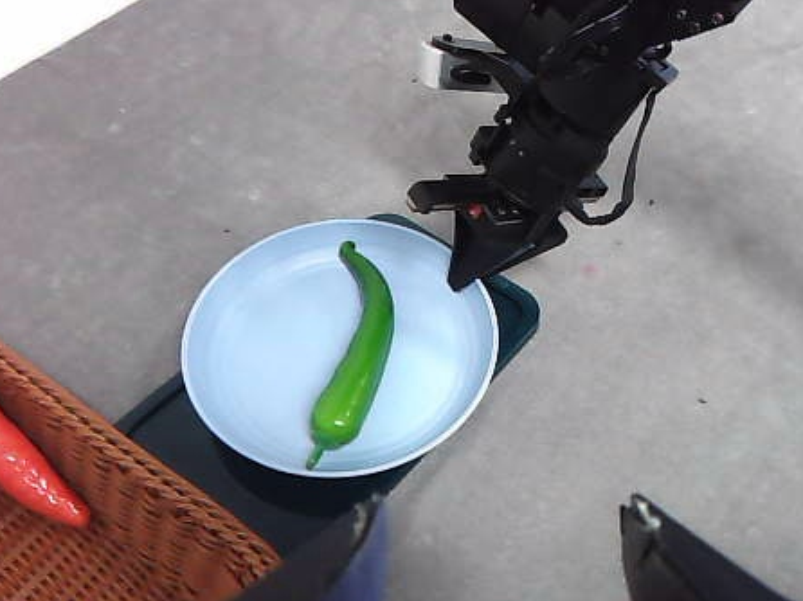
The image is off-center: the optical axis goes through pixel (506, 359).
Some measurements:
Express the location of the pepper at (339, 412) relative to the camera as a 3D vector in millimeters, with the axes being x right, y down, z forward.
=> (-103, 33, 502)
